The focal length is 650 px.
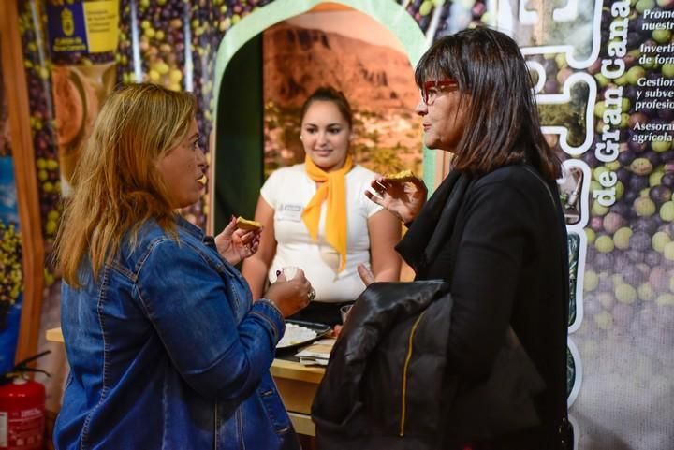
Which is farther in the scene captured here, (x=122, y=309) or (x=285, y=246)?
(x=285, y=246)

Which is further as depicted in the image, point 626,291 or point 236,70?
point 236,70

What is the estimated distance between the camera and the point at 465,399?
1168mm

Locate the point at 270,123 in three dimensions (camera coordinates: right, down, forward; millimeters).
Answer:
(-334, -504, 3238)

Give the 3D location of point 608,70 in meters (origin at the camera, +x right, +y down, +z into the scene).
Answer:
(0.88, -0.50, 2.11)

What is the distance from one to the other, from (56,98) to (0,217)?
25.9 inches

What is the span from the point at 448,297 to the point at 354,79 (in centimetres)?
209

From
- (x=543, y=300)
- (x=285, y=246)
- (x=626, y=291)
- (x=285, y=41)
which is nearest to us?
(x=543, y=300)

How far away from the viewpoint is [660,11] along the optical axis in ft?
6.68

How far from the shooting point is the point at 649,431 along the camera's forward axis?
84.5 inches

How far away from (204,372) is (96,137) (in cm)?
50

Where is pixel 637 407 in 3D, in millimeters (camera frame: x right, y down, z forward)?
(996, 606, 2156)

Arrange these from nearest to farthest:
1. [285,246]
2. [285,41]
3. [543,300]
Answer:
[543,300] < [285,246] < [285,41]

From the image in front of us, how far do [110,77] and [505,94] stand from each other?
2.26 m

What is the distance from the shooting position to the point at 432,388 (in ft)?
3.72

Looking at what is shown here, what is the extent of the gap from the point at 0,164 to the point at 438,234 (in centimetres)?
265

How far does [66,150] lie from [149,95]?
2089 mm

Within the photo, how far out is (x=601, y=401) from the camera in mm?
2211

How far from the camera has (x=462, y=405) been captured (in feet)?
3.84

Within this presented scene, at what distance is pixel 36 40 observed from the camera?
3.12 metres

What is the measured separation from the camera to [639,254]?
2.12m

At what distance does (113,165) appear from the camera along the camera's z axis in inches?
48.6

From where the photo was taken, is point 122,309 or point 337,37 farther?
point 337,37
